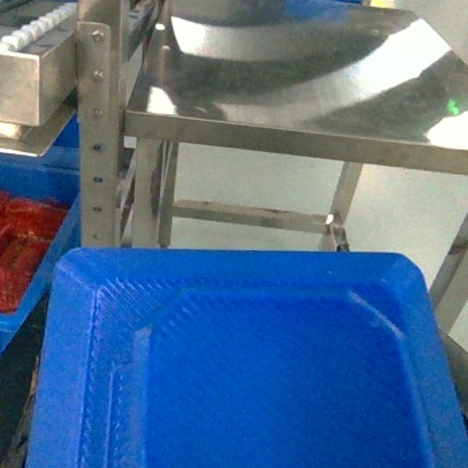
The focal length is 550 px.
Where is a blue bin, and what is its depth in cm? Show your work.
Pixel: (190, 359)
Edges: (42, 359), (445, 359)
Size in pixels = 445 - 42 = 403 px
True size ~ 4.7 cm
Depth = focal length * true size / size in pixels = 550 * 4.7 / 403 = 6.4 cm
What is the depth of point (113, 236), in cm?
76.8
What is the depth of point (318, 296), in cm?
6.5
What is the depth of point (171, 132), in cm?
70.2
